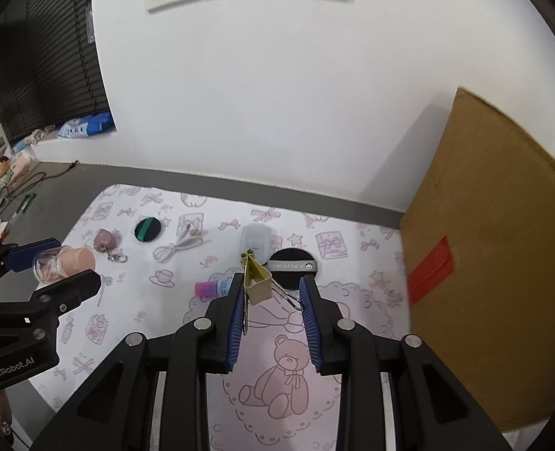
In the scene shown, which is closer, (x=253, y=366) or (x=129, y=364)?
(x=129, y=364)

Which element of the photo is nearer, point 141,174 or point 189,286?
point 189,286

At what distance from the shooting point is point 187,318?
0.22 m

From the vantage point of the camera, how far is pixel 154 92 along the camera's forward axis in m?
0.26

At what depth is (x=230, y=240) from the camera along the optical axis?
0.29 m

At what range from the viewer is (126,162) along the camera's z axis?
1.268 ft

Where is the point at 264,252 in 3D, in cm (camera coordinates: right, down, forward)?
(-1.6, 3.1, 26.6)

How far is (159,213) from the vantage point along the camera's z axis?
31.4cm

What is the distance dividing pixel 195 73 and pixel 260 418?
400 mm

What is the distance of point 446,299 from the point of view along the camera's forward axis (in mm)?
160

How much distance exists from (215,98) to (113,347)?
1.105ft

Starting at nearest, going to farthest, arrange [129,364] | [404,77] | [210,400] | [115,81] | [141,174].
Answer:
[129,364] → [210,400] → [404,77] → [115,81] → [141,174]

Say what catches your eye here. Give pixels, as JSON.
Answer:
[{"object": "tall cardboard box", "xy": [492, 285]}, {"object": "gold binder clip", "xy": [257, 283]}]

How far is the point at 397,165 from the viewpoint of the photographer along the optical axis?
0.926 ft

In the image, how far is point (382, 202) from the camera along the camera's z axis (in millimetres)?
338

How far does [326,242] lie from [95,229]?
1.182 feet

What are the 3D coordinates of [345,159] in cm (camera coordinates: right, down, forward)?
(9.5, -9.1, 29.8)

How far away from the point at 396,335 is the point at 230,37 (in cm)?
39.2
